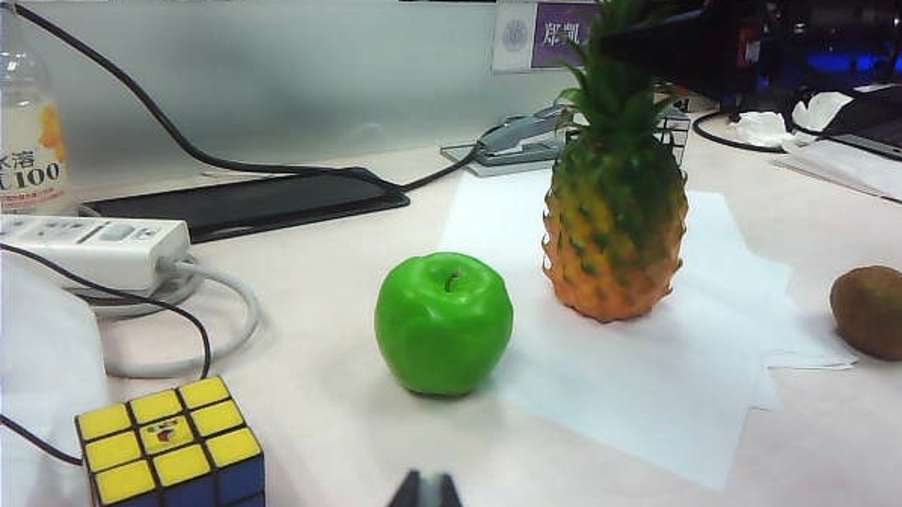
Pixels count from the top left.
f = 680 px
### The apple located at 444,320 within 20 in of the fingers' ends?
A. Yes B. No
A

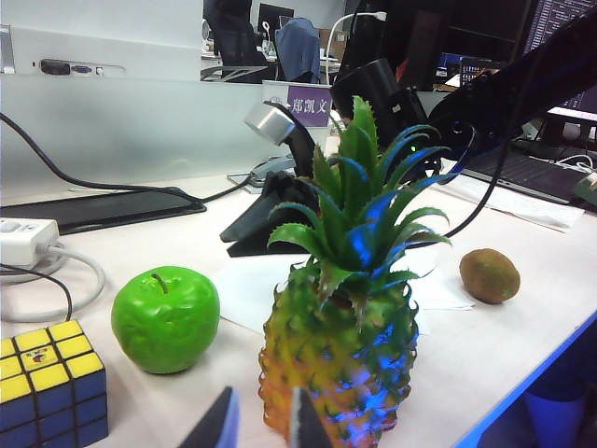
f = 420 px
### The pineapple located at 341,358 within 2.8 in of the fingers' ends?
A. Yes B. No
B

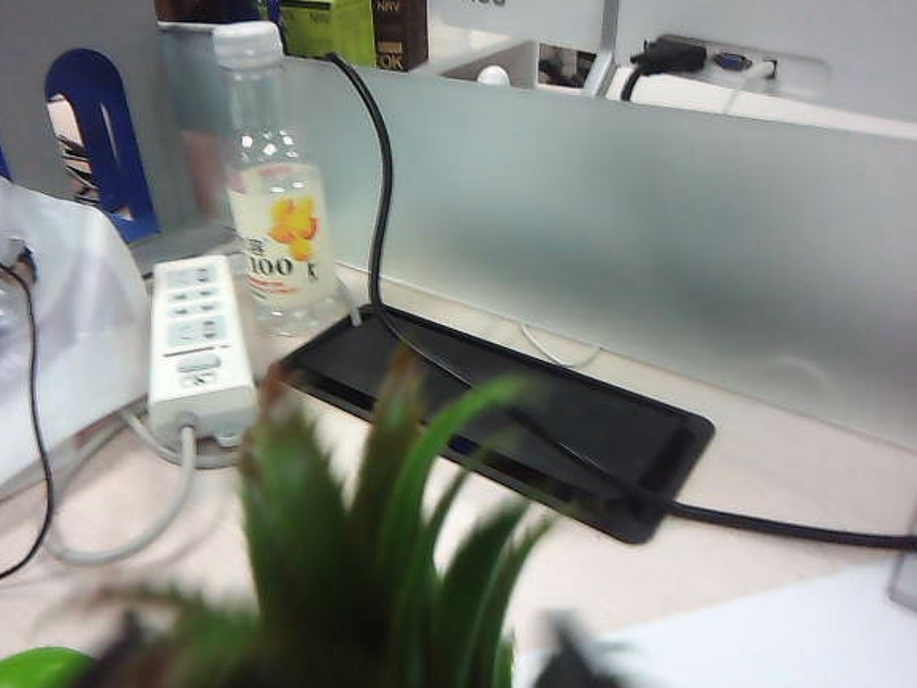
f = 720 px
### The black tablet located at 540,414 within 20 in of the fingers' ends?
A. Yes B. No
A

